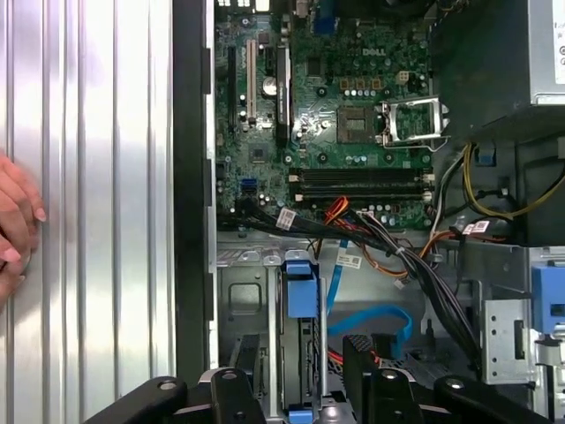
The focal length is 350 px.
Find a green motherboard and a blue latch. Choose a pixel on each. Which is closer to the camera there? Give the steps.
Green motherboard: at (357, 66), depth ≈ 39.4 cm
Blue latch: at (301, 276), depth ≈ 25.1 cm
Compare the depths: 25.1 < 39.4
Answer: blue latch
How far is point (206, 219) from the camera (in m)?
0.233
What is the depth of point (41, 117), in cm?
39.6
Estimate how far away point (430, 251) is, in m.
0.377
